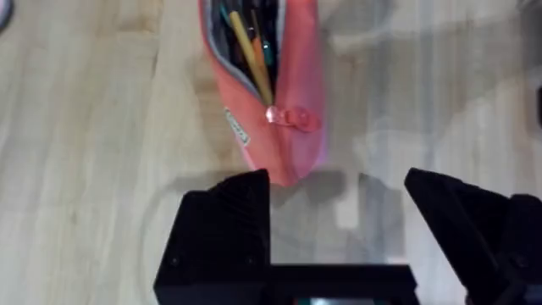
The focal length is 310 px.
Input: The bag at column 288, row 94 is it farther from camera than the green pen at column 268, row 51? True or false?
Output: False
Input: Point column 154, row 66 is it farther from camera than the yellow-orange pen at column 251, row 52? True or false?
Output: True
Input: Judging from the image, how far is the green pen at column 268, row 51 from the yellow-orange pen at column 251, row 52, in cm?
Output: About 2.1 cm
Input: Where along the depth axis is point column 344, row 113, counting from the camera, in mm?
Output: About 324 mm
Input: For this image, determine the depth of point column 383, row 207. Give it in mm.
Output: About 308 mm
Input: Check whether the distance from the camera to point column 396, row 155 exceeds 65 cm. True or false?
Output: False
